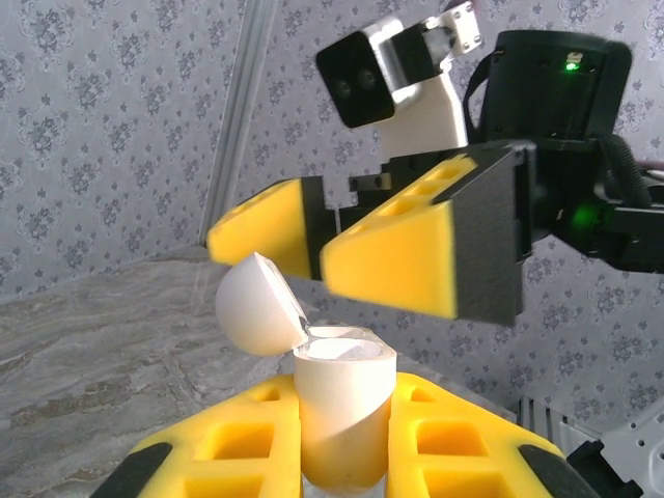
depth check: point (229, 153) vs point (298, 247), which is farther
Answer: Point (229, 153)
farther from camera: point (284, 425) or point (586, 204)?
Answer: Point (586, 204)
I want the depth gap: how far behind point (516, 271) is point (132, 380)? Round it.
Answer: 15 inches
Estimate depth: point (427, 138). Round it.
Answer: 8 inches
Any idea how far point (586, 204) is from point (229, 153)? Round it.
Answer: 29 inches
